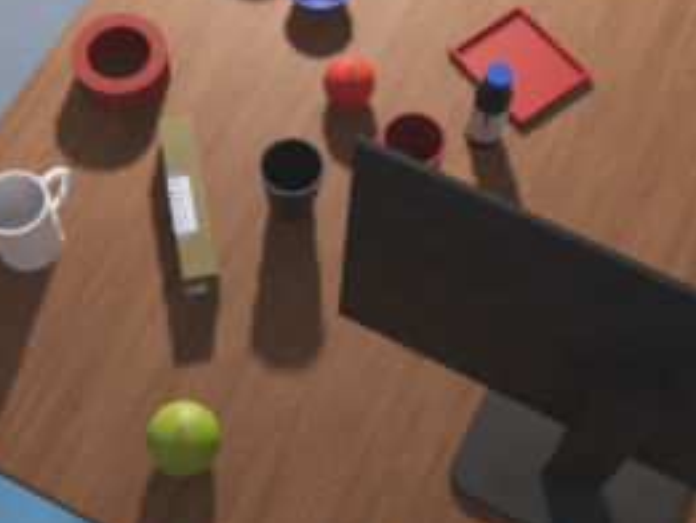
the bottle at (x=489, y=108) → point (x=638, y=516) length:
1.5 feet.
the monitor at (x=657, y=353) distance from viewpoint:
3.1 feet.
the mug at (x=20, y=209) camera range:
4.3 feet.
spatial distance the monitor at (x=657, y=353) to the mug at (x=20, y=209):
2.4 feet.
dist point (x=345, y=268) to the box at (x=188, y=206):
0.9 feet.
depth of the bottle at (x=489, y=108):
4.3 feet.
